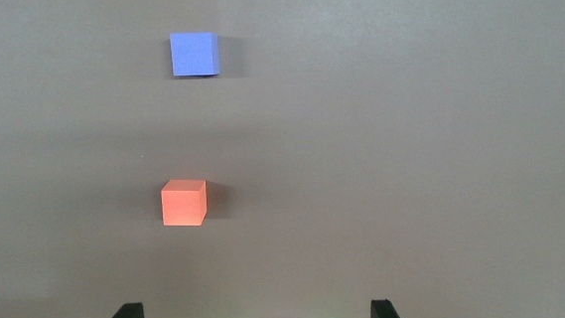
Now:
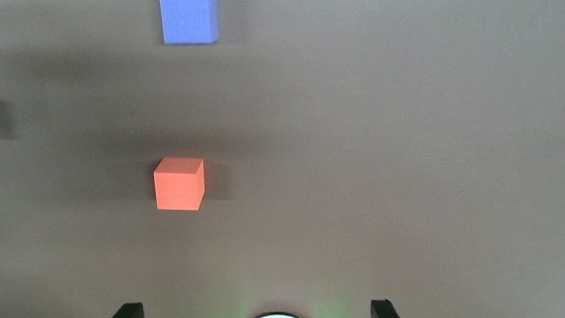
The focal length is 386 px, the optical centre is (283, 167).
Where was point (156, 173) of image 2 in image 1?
[163, 191]
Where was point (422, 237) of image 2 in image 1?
[410, 251]
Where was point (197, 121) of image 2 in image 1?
[200, 145]
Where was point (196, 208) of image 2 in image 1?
[199, 223]
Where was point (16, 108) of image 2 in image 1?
[40, 137]
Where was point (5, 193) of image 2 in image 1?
[23, 216]
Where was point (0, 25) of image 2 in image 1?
[34, 65]
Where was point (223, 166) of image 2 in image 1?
[224, 186]
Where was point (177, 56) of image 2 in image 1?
[184, 88]
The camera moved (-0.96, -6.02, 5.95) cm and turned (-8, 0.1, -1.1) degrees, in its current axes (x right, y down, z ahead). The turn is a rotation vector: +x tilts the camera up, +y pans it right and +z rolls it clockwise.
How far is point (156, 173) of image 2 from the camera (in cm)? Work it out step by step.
Match in image 1: (163, 191)
Lens distortion: small
With the camera's turn undone = (163, 191) rotated by (8, -0.1, 1.1) degrees = (162, 135)
Disparity in y = 135 - 173 = -38 px
Pixels from centre = 135 - 167 = -32 px
Depth = (focal length * move down - pixels from centre * move ahead) / disparity = (386 * (-6.02) - (-32) * 5.95) / (-38) = (-2323.72 - (-190.4)) / (-38) = -2133.32 / (-38) = 56.1 cm
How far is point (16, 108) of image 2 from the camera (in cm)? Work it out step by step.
Match in image 1: (40, 137)
Lens distortion: small
With the camera's turn undone = (40, 137) rotated by (8, -0.1, 1.1) degrees = (35, 77)
Disparity in y = 77 - 108 = -31 px
Pixels from centre = 77 - 167 = -90 px
Depth = (focal length * move down - pixels from centre * move ahead) / disparity = (386 * (-6.02) - (-90) * 5.95) / (-31) = (-2323.72 - (-535.5)) / (-31) = -1788.22 / (-31) = 57.7 cm
